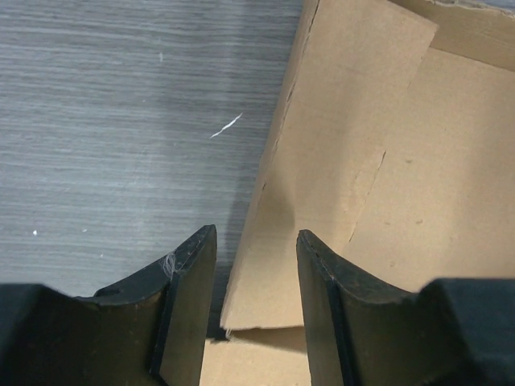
axial distance tip to the box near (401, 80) = 4.6cm
the box left or right of hand = right
